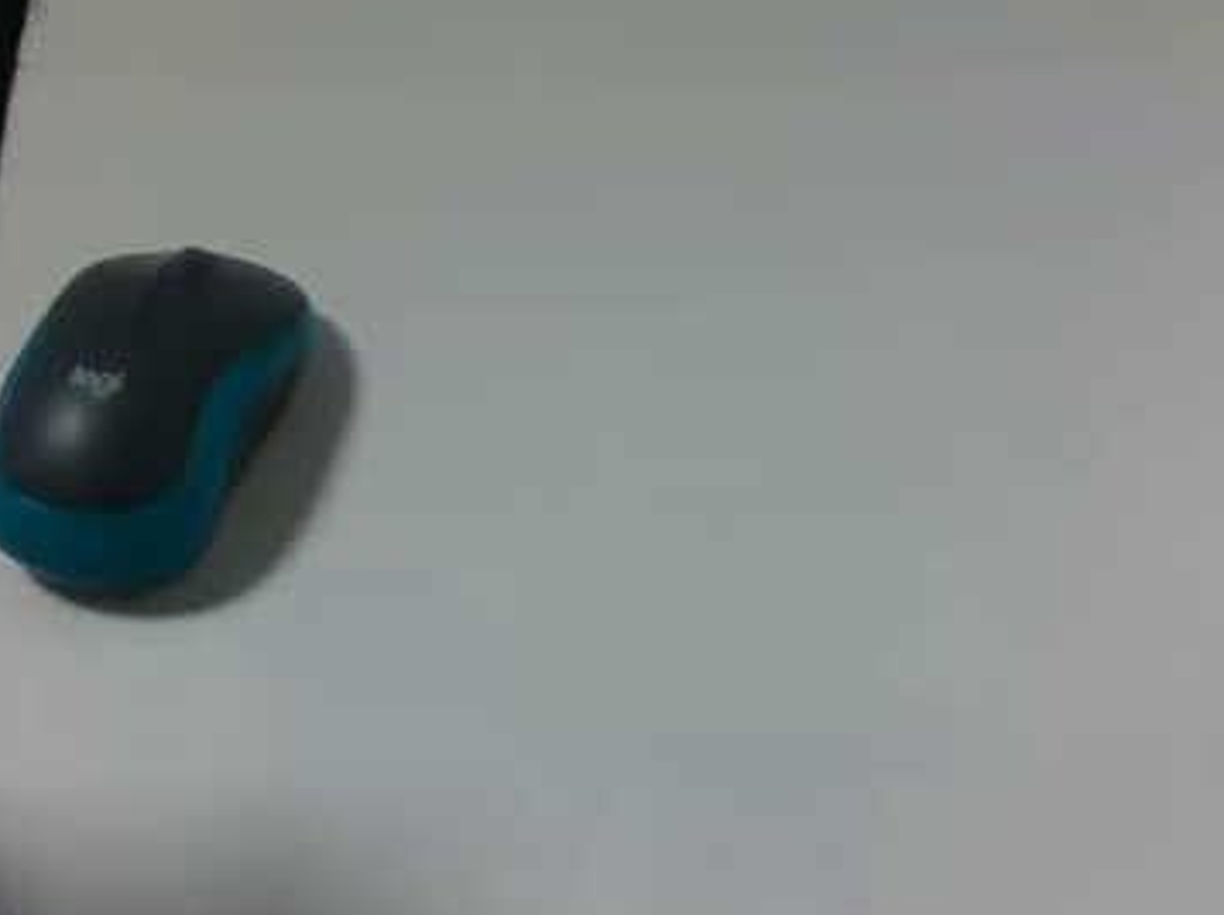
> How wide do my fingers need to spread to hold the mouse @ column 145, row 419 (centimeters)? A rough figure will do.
Around 5cm, I'd say.
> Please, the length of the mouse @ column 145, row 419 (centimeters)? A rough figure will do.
About 8cm, I think.
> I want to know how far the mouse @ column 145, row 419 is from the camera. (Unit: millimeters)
Maybe 430mm.
